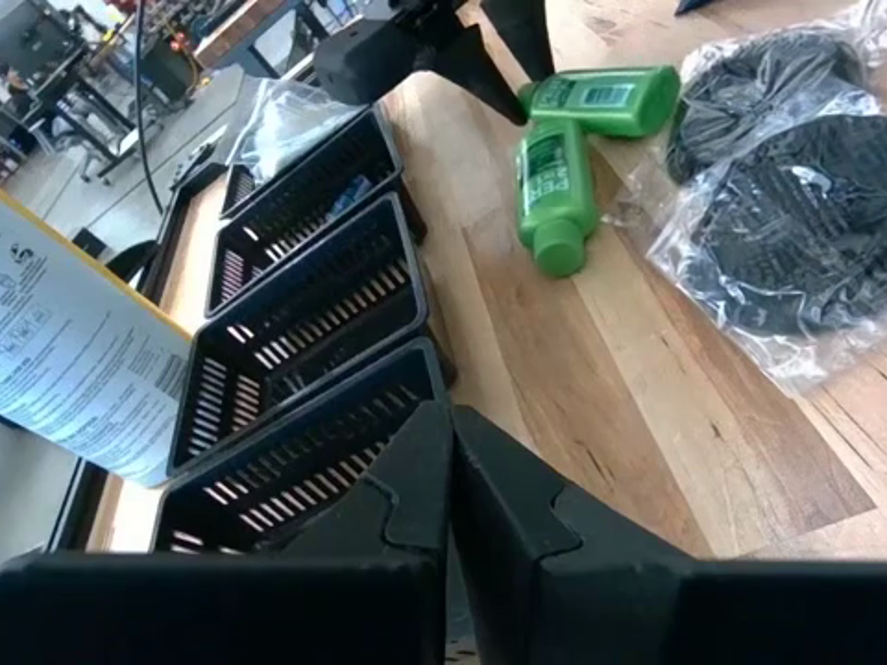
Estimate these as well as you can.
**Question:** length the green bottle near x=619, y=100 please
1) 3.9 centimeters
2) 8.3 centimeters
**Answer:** 2

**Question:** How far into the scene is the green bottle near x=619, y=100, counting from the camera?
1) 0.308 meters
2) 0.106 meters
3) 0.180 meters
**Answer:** 1

